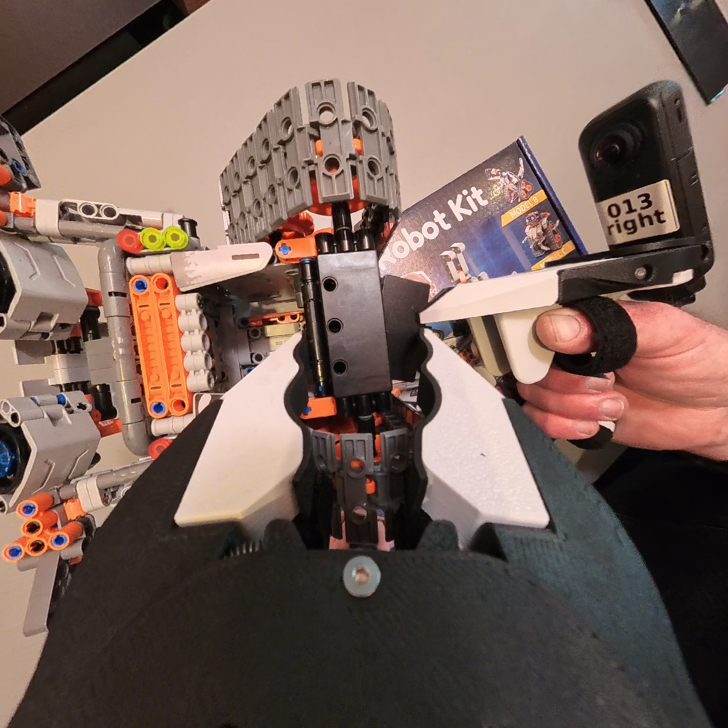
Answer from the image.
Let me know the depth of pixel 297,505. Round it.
about 7 cm
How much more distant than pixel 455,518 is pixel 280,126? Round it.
about 5 cm
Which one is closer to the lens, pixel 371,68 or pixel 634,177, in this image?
pixel 634,177
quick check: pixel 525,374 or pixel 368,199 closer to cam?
pixel 368,199
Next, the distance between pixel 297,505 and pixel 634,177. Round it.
about 25 cm
